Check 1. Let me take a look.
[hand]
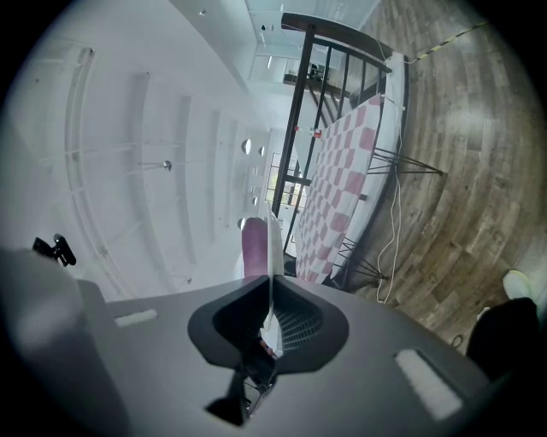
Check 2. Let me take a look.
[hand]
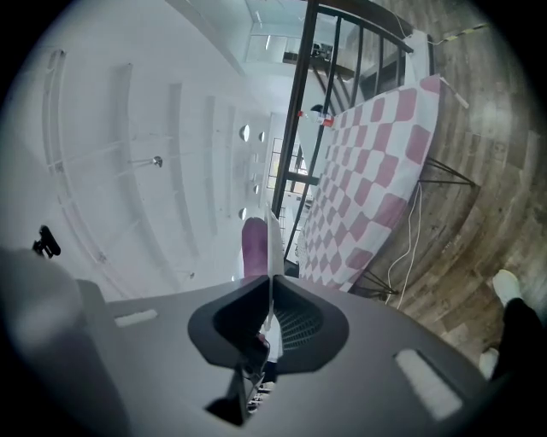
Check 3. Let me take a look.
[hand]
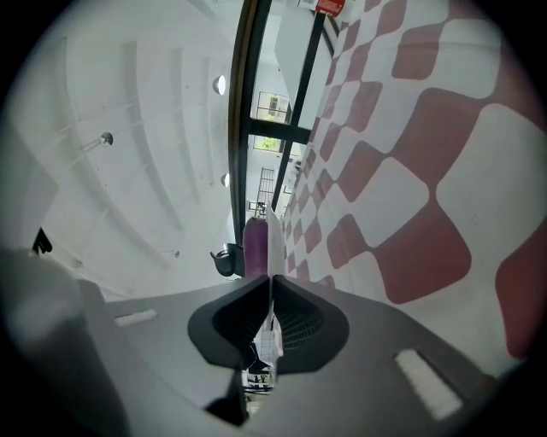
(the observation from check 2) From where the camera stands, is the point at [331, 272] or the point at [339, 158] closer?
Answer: The point at [331, 272].
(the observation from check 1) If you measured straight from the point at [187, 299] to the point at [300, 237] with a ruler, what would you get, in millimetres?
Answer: Approximately 1077 mm.
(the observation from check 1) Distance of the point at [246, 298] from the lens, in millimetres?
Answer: Approximately 76 mm.
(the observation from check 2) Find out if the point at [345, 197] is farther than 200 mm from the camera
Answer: Yes.
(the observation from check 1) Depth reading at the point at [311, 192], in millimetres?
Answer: Approximately 1047 mm.
